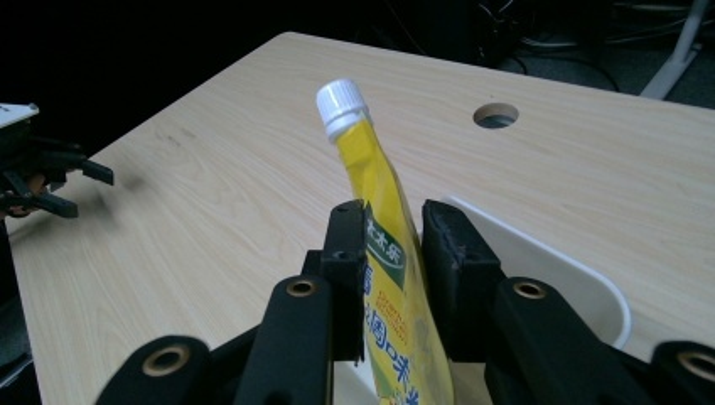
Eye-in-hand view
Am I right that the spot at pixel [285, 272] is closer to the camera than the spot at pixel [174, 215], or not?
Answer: Yes
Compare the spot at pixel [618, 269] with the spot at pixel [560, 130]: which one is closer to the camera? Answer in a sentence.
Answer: The nearer to the camera, of the spot at pixel [618, 269] and the spot at pixel [560, 130], is the spot at pixel [618, 269].
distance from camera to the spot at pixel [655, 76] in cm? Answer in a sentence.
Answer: By my estimate, the spot at pixel [655, 76] is 128.4 cm from the camera.
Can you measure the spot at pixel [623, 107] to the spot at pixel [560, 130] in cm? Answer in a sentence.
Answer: Between the spot at pixel [623, 107] and the spot at pixel [560, 130], the distance is 6.7 cm.
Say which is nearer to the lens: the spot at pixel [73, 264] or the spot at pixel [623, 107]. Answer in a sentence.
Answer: When the spot at pixel [73, 264] and the spot at pixel [623, 107] are compared by distance to the camera, the closer is the spot at pixel [623, 107].
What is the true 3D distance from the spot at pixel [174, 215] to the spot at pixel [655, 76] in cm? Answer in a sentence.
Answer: The straight-line distance between the spot at pixel [174, 215] and the spot at pixel [655, 76] is 159.6 cm.
